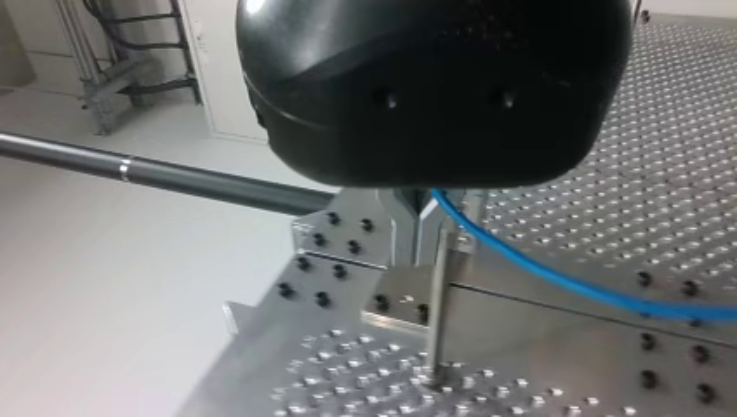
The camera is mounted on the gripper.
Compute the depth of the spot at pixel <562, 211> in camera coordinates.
17.7 inches
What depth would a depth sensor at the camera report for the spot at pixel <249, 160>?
72.3 inches
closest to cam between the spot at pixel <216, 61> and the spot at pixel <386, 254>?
the spot at pixel <386, 254>
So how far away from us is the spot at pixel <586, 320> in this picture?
14.0 inches
